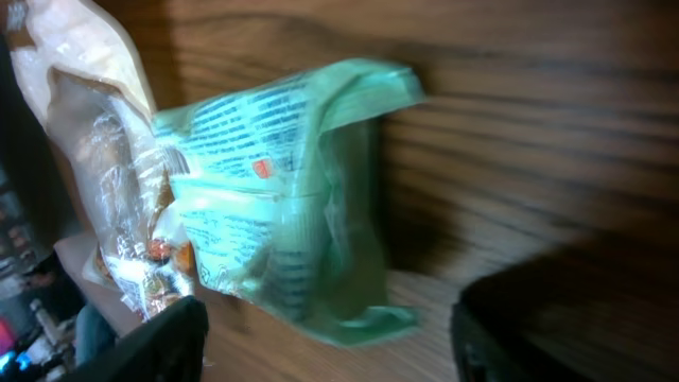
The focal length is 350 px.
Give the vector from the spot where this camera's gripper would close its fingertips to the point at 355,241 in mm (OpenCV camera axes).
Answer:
(5, -23, -14)

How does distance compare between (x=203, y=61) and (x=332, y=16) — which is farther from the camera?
(x=203, y=61)

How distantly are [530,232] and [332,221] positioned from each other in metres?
0.04

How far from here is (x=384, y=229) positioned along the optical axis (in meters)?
0.10

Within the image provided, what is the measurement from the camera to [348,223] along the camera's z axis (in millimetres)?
78

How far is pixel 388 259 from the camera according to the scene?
10.8 centimetres

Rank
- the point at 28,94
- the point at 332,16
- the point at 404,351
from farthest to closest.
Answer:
the point at 28,94 → the point at 404,351 → the point at 332,16

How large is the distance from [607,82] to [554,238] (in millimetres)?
33

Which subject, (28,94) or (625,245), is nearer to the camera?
(625,245)

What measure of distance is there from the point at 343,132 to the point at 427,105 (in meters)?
0.02

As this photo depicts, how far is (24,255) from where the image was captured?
371 millimetres

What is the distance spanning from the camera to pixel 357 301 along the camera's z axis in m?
0.08

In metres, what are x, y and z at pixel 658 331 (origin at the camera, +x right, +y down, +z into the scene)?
(0.065, 0.028, 0.069)

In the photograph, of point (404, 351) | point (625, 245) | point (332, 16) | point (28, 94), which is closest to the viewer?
point (625, 245)

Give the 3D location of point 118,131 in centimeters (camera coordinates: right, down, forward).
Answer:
(-10.1, -2.7, 15.8)

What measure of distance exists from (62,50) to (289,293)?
5.38 inches

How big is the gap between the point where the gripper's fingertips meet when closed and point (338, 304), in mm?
19

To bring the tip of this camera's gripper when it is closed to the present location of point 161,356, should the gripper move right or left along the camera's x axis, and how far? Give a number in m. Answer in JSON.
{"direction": "left", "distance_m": 0.036}

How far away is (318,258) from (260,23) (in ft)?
0.25

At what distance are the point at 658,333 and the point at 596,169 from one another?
0.118ft

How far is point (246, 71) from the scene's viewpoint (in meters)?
0.12

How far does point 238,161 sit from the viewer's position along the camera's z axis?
0.10 meters

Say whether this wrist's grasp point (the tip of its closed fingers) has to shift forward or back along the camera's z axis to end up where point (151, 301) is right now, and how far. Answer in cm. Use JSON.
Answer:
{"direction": "forward", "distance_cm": 7.2}

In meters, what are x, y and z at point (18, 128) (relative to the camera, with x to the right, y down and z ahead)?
(-0.318, -0.061, 0.340)

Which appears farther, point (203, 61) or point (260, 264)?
point (203, 61)

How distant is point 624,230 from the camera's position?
0.07 meters

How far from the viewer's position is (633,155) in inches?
2.43
